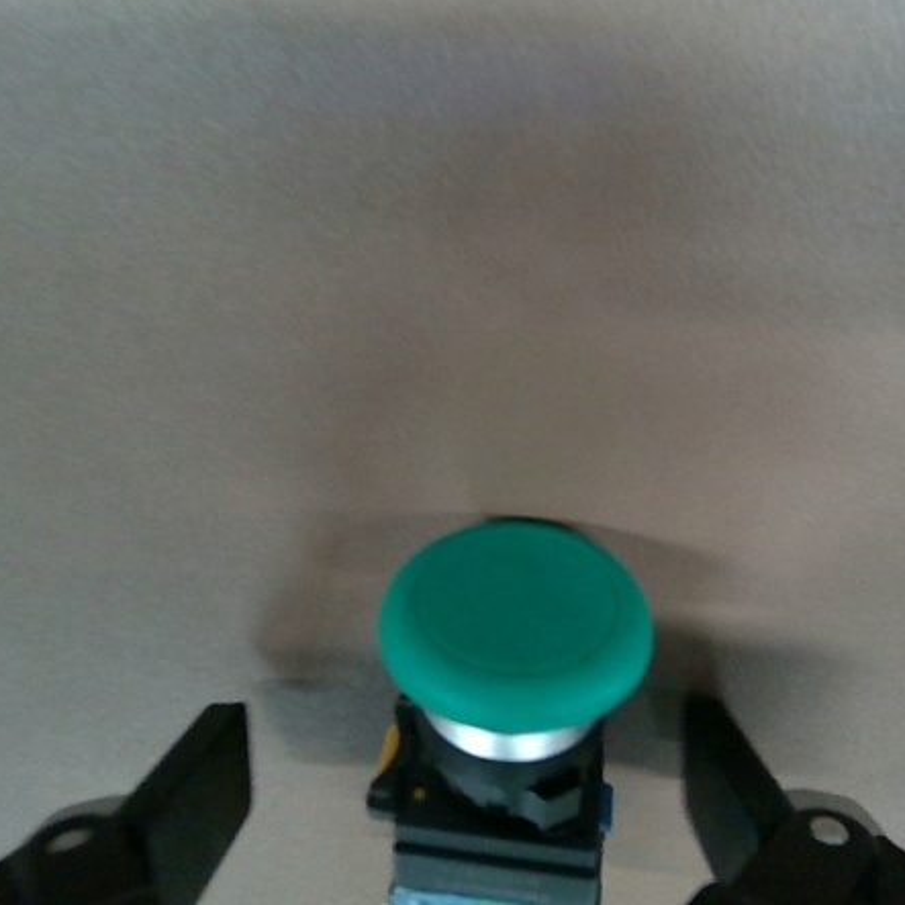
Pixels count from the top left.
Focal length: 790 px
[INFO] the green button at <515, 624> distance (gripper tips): 64 millimetres
